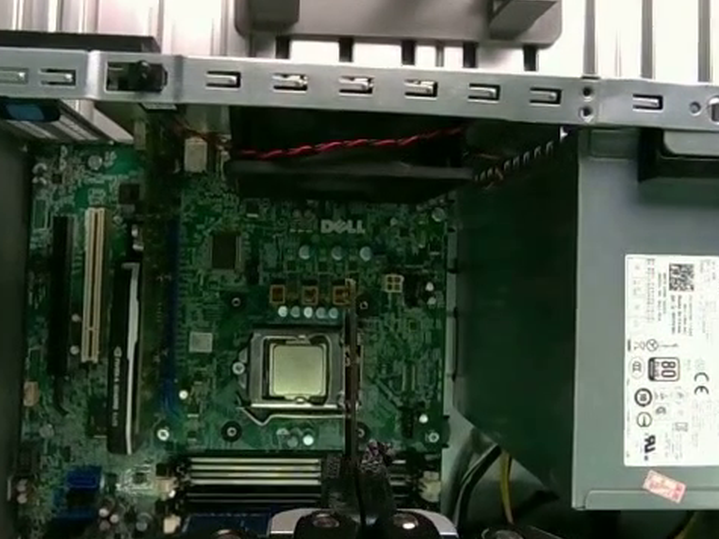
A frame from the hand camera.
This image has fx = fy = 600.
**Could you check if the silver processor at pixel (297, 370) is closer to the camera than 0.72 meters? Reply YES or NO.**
YES

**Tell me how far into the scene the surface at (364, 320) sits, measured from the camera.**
The depth is 35.9 centimeters.

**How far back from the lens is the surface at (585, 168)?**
Somewhere near 22.6 centimeters.

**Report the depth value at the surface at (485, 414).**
Roughly 32.1 centimeters.

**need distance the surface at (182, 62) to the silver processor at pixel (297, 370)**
It's about 20.2 centimeters.

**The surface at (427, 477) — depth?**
35.7 centimeters.

